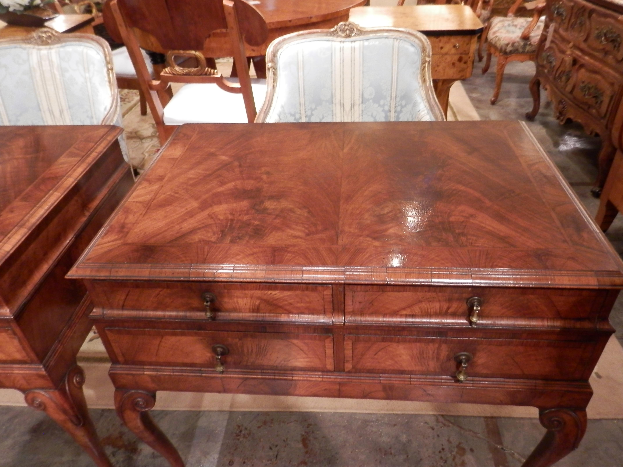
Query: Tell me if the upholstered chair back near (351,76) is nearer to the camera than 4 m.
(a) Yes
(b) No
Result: a
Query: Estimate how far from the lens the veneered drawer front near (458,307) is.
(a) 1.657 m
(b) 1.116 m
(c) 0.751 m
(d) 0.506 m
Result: b
